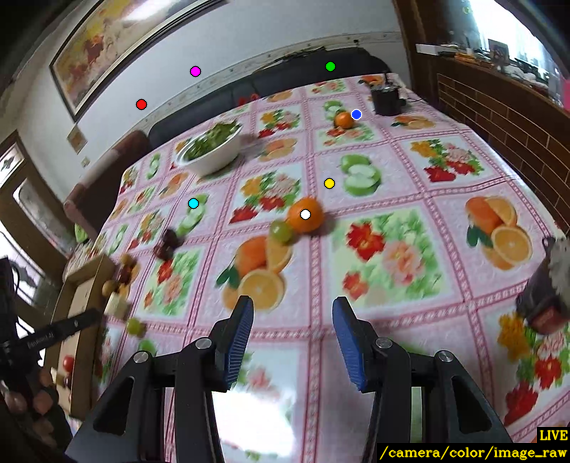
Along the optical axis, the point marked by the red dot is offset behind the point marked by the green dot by 25.5 cm.
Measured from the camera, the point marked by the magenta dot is 118.4 cm away.
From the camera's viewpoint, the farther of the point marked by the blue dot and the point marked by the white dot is the point marked by the blue dot.
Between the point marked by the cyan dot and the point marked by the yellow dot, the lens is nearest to the point marked by the yellow dot.
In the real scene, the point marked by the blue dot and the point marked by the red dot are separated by 197.3 cm, point to point.
